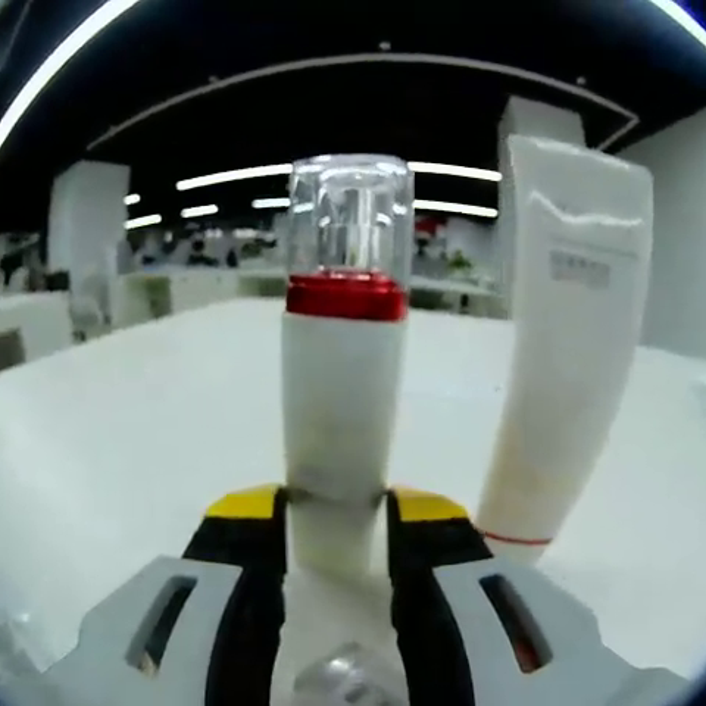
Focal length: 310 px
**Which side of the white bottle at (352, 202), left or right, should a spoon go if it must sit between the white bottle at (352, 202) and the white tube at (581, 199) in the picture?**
right

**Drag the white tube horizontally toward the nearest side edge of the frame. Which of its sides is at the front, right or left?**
right

